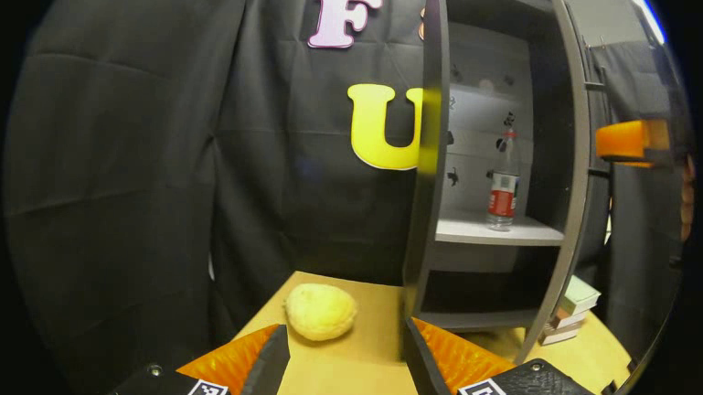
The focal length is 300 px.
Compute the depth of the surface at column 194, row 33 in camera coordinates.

~75 cm

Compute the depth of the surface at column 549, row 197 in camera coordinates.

~60 cm

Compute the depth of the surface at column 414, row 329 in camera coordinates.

~14 cm

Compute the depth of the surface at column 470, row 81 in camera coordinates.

~70 cm

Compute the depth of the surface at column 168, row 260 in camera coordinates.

~85 cm

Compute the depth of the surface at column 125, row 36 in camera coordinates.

~49 cm

